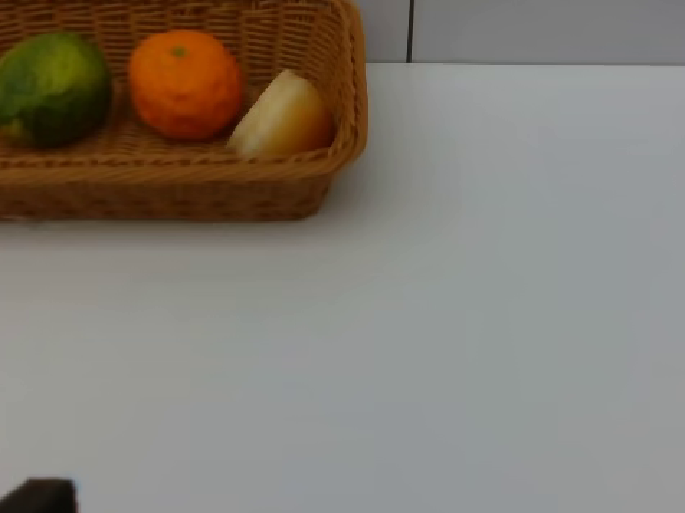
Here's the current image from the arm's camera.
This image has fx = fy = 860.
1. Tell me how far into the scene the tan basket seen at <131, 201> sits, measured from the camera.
52.3cm
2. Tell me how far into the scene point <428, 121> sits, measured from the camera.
63.2cm
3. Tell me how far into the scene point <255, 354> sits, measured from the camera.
47.7cm
